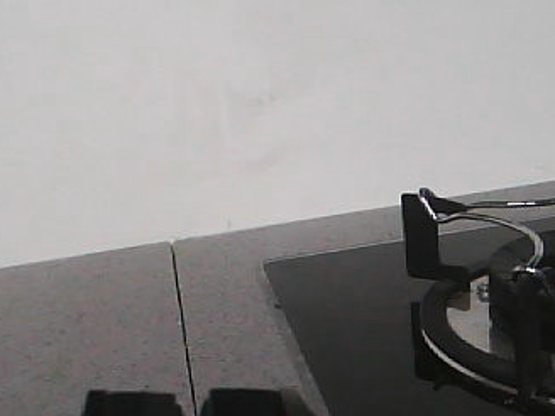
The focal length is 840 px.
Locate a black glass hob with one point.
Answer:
(412, 410)

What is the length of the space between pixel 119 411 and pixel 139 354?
369 millimetres

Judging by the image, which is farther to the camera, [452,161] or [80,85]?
[452,161]

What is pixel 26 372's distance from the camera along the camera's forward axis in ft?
1.490

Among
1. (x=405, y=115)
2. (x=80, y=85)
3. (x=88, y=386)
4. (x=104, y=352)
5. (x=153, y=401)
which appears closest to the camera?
(x=153, y=401)

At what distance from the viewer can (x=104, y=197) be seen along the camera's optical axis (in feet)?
2.140

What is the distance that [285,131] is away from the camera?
66.3 centimetres

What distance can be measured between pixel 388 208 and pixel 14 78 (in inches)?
12.18

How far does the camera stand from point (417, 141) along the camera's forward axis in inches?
26.91

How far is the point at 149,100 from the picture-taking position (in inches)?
25.18

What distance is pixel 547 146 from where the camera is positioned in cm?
70.2

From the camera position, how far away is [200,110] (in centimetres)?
64.8

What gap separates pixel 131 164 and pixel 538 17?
0.332 metres

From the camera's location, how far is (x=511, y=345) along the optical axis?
0.396 metres

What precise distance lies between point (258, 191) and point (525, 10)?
9.64 inches

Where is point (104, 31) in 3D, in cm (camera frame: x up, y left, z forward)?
(13.2, 12.9, 62.1)

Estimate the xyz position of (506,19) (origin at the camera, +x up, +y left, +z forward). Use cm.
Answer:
(14.4, -17.4, 67.1)

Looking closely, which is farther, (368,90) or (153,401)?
(368,90)
